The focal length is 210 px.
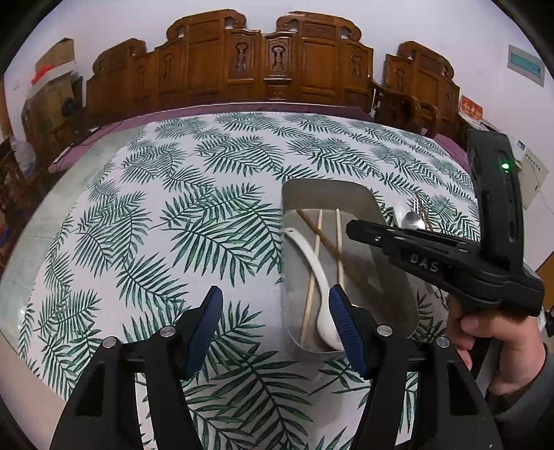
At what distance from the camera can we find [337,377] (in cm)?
16.4

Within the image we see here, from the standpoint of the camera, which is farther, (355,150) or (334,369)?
(355,150)

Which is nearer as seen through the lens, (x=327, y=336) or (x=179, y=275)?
(x=327, y=336)

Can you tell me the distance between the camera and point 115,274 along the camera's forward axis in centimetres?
22.1

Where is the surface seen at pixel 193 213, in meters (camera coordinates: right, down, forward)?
(-0.124, -0.033, 0.297)

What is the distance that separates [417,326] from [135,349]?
0.199 meters

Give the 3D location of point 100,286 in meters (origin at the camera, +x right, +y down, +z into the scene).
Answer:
(-0.235, 0.068, 0.207)

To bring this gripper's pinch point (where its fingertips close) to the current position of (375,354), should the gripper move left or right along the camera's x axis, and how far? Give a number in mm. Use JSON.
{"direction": "right", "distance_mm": 36}

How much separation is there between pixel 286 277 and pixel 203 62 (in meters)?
1.379

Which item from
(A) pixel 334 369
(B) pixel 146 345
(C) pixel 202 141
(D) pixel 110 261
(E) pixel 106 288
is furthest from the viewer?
(C) pixel 202 141

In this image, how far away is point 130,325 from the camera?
0.182 meters

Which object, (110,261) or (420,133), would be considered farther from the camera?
(420,133)

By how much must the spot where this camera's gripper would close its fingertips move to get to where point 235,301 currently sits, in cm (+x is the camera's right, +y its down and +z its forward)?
(-4.4, 3.5, 8.5)

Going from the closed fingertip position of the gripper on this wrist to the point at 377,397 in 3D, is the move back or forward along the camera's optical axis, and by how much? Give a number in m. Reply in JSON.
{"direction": "back", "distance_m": 0.089}

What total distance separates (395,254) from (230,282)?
172 mm

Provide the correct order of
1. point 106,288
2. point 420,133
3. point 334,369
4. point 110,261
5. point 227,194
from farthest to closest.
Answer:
point 420,133, point 227,194, point 110,261, point 106,288, point 334,369

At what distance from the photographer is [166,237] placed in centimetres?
26.6

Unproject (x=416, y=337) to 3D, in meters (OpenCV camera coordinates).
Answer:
(0.159, 0.116, 0.184)

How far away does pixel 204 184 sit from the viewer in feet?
1.130

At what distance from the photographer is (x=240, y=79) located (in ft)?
3.314

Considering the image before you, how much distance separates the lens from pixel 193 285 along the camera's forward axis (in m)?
0.224

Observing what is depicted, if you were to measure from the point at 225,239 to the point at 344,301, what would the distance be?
19.8 centimetres

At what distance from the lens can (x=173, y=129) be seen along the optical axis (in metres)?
0.526

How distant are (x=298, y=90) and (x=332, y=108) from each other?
0.759 feet

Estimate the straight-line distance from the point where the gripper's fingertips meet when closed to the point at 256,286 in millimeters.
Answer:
102

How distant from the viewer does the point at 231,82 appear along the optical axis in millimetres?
1018

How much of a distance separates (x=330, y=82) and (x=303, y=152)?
99.2cm
